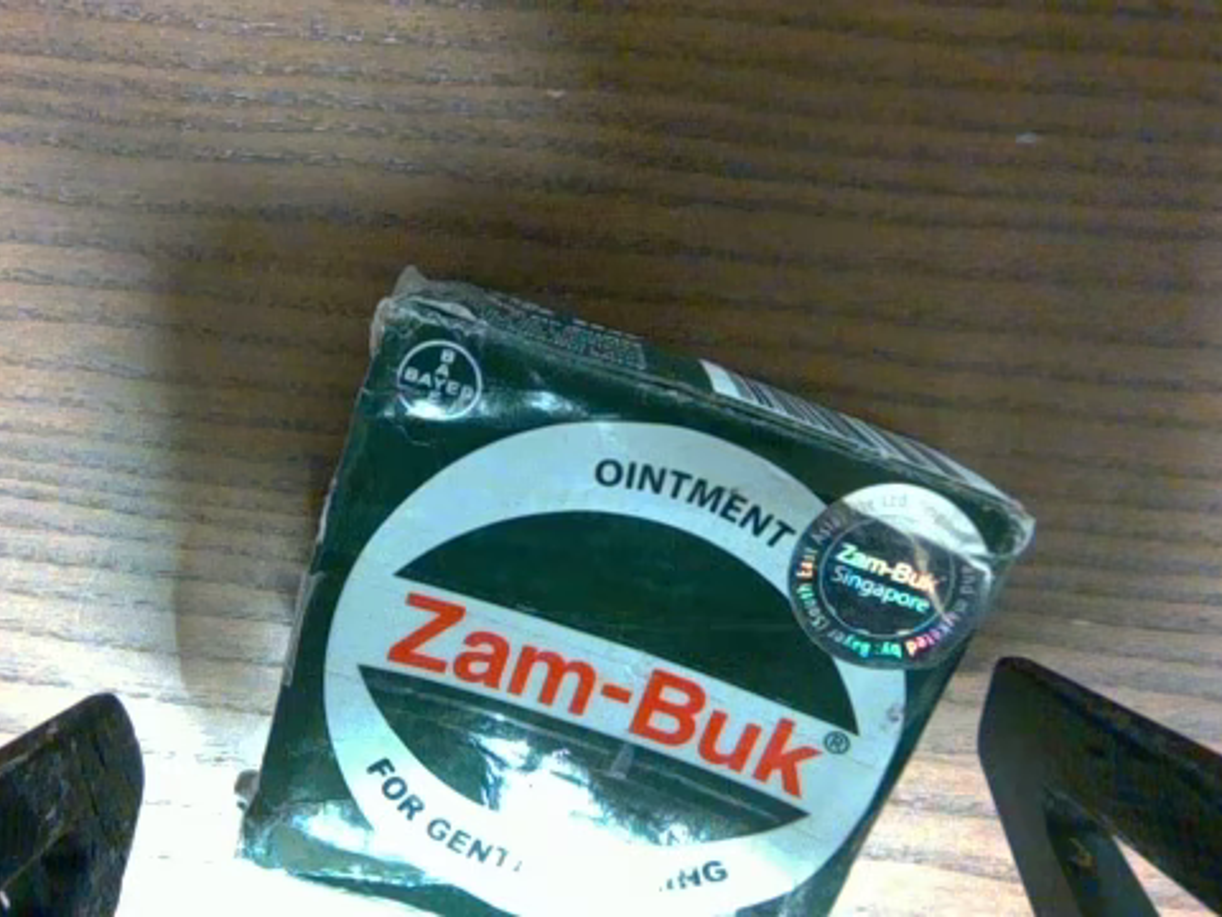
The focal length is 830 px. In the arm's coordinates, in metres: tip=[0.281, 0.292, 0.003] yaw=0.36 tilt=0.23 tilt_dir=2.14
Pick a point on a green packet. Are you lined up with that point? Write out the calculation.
Green packet: pixel (658, 574)
Spot straight below the gripper: (538, 758)
Offset right in the image ≈ 0.011 m
Offset up in the image ≈ 0.025 m
Image right, in the arm's axes = (cos(yaw), sin(yaw)) = (cos(0.36), sin(0.36)) = (0.936, 0.352)
Image up, in the arm's axes = (-sin(yaw), cos(yaw)) = (-0.352, 0.936)
Move = offset right × image right + offset up × image up = 0.011 × (0.936, 0.352) + 0.025 × (-0.352, 0.936) = (0.001, 0.027) m
Goal = tip + move = (0.281, 0.292) + (0.001, 0.027) = (0.282, 0.319) m
Distance to move = √(0.001² + 0.027²) = 0.027 m
Lined up (within 0.02 m)? 0.027 ≥ 0.02, so no
